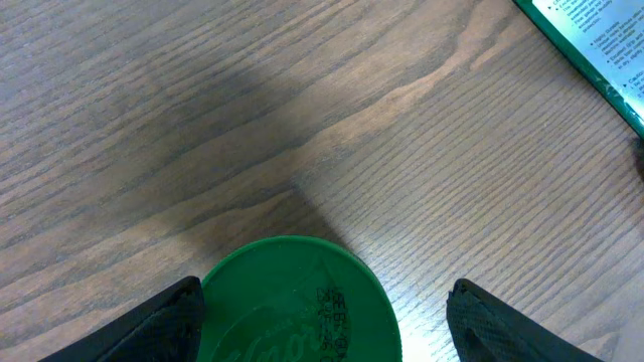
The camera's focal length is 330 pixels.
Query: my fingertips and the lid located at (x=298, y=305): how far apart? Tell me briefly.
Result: The lid located at (x=298, y=305) is located 9 millimeters from the end effector's fingertips.
